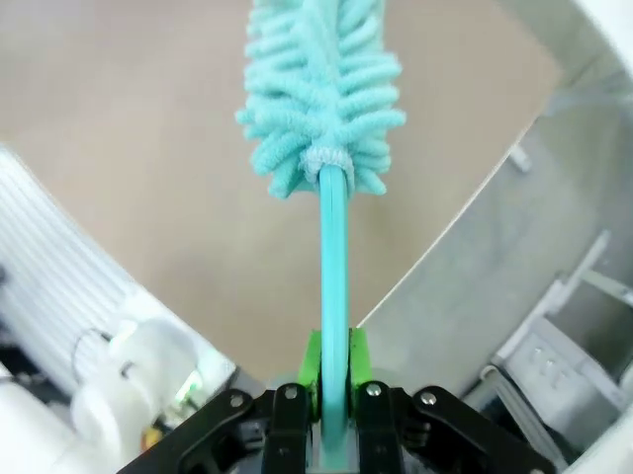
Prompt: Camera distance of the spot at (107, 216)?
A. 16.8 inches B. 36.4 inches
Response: A

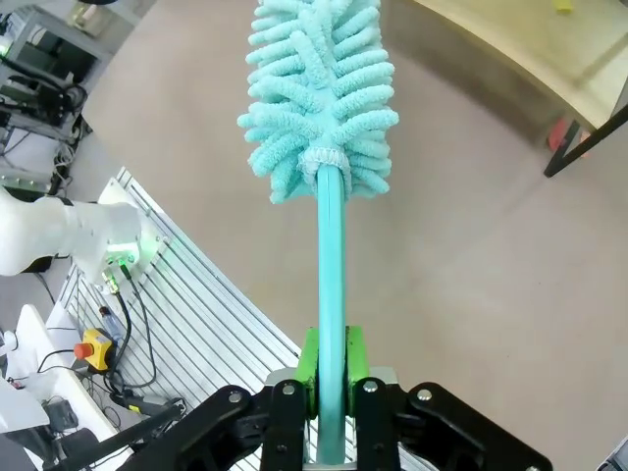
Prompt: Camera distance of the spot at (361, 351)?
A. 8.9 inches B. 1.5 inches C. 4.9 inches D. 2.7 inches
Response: C

